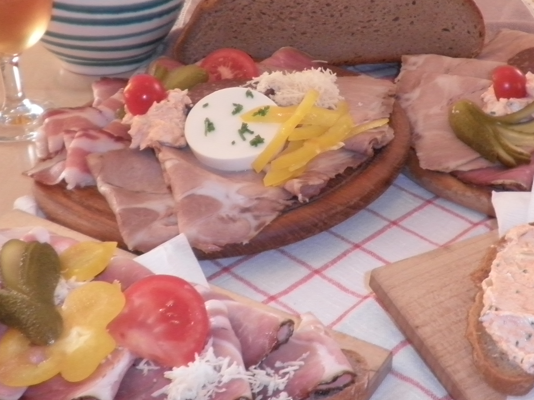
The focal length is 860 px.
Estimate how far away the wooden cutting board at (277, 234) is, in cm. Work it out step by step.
Edge pixels: (48, 218), (410, 137)
Real size ≈ 29.0 cm
Size in pixels = √((410 − 48)² + (218 − 137)²) = 371 px
Distance from the camera = focal length × real size / size in pixels = 860 × 29.0 / 371 = 67.2 cm
